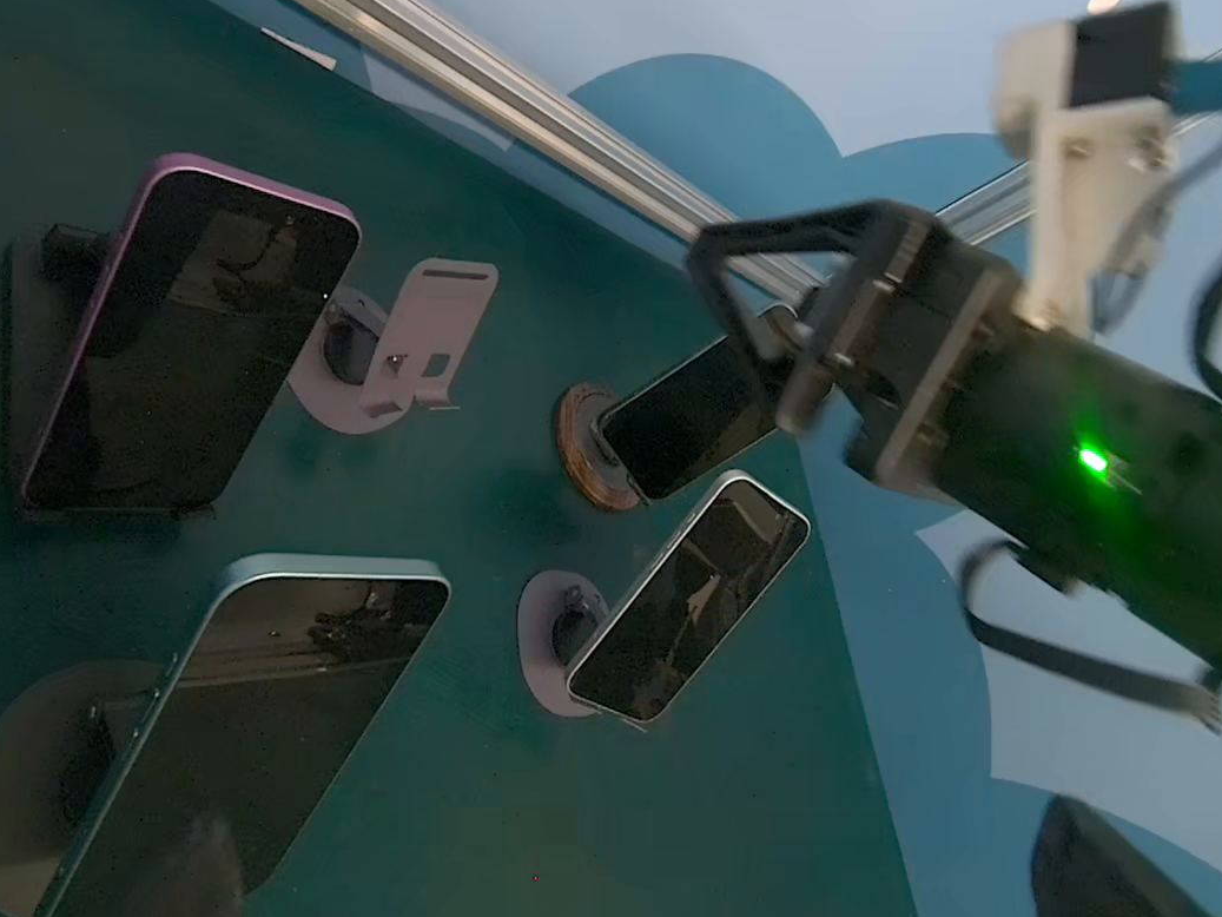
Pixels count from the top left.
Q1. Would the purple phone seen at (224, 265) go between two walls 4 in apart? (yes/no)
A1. Yes.

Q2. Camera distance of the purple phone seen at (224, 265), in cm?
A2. 26.0 cm.

